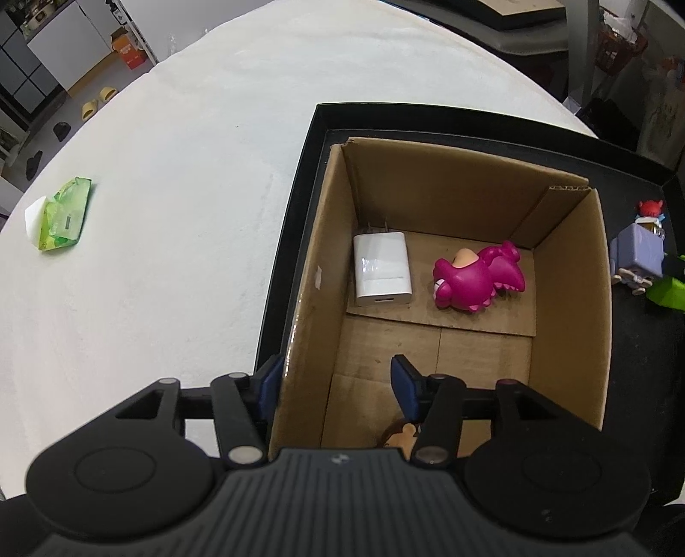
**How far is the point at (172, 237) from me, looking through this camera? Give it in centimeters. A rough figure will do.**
Around 27 cm.

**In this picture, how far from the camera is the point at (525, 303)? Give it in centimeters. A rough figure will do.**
That's 19 cm.

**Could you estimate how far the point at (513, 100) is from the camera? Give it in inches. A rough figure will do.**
It's 10 in away.

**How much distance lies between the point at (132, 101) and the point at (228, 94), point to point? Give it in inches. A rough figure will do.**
Just about 9 in.

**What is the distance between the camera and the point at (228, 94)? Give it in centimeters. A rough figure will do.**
33 cm, roughly.

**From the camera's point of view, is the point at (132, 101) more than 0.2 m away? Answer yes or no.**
Yes.

